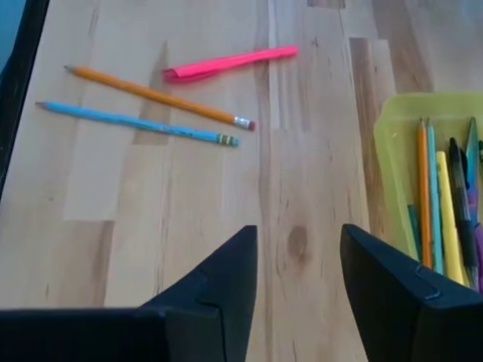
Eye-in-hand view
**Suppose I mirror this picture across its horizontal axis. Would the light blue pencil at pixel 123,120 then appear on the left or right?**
Left.

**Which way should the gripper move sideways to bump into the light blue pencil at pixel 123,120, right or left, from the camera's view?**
Left.

